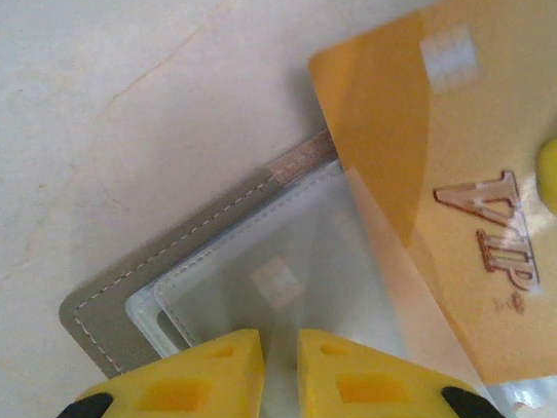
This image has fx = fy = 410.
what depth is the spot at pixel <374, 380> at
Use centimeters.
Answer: Approximately 7.1 centimeters
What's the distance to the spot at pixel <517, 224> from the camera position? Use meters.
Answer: Approximately 0.083 meters
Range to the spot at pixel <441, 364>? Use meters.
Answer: Approximately 0.099 meters
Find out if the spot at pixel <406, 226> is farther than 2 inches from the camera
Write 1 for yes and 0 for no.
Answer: 1
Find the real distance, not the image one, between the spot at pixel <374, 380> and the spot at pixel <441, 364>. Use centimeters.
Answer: Approximately 3.7 centimeters
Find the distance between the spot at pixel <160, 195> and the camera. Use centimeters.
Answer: Approximately 9.2 centimeters
